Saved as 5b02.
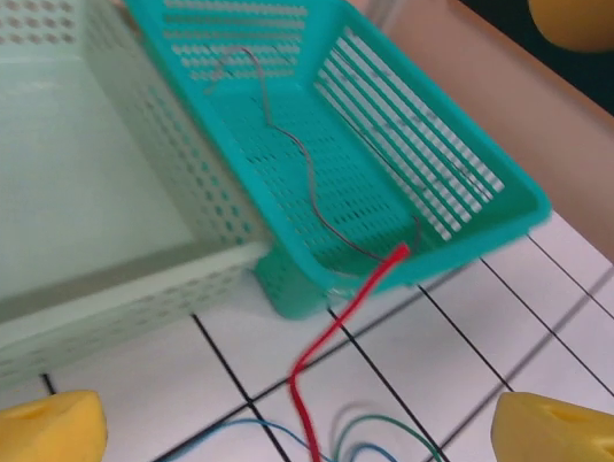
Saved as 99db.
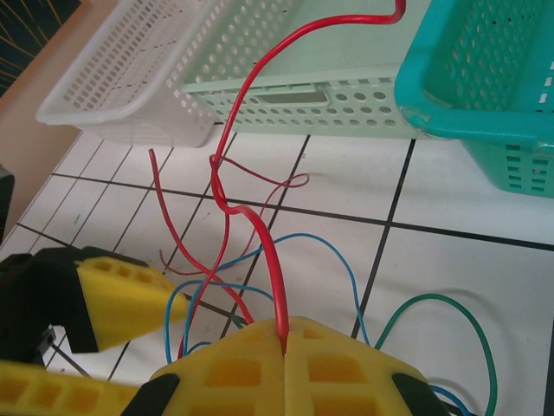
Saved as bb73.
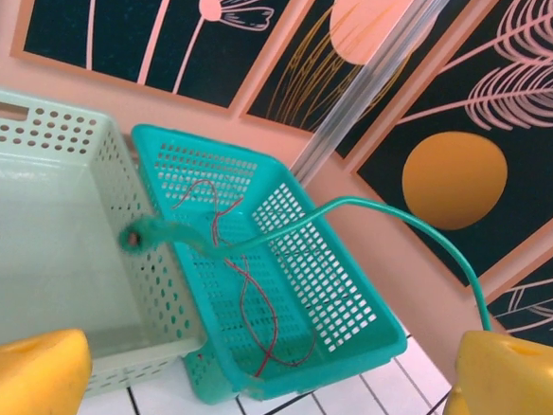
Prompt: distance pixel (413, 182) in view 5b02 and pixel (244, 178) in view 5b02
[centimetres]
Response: 24.7

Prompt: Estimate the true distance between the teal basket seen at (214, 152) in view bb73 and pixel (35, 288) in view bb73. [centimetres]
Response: 28.1

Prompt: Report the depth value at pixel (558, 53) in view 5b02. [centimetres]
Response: 60.2

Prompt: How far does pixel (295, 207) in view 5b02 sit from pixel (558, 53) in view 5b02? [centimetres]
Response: 43.4

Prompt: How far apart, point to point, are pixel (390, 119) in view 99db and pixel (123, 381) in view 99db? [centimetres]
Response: 30.9

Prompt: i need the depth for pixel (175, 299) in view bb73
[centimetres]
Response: 34.1

